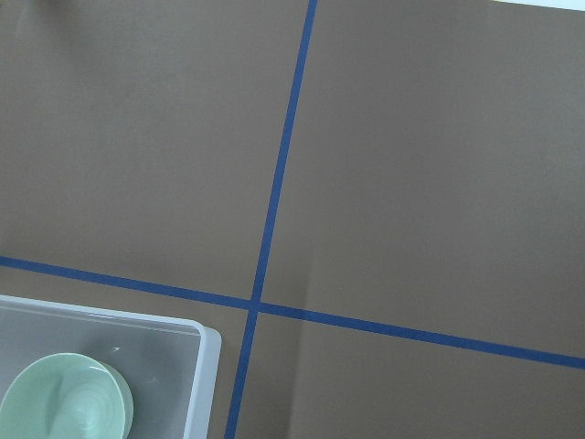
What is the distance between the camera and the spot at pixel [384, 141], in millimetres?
471 millimetres or so.
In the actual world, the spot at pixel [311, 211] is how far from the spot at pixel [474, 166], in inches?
Somewhere around 7.2 inches.
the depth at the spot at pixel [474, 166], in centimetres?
The depth is 45.9 centimetres.
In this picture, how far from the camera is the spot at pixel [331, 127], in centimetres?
Maybe 47.8 centimetres.
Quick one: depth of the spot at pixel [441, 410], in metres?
Approximately 0.405 metres.
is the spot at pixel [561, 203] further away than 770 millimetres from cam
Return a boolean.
false
